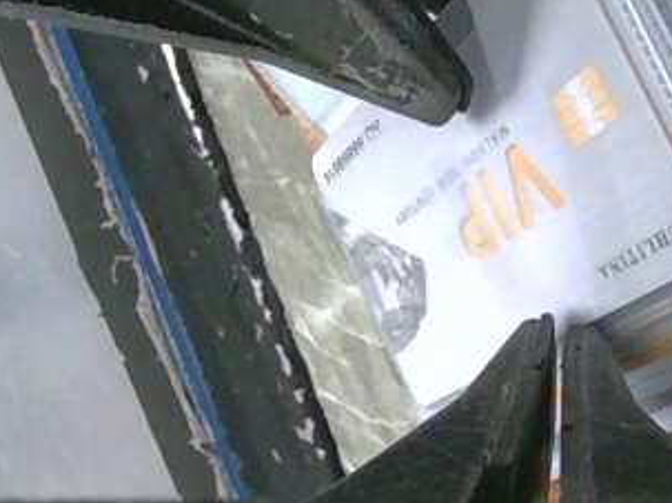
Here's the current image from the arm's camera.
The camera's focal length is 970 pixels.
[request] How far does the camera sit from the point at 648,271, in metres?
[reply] Close to 0.13 m.
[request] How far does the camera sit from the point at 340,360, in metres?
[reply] Close to 0.26 m.
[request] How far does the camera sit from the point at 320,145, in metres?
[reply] Close to 0.20 m.
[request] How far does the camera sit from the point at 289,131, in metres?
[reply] Close to 0.24 m.
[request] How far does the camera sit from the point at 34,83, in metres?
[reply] Close to 0.35 m.
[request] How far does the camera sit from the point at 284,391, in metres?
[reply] Close to 0.29 m.
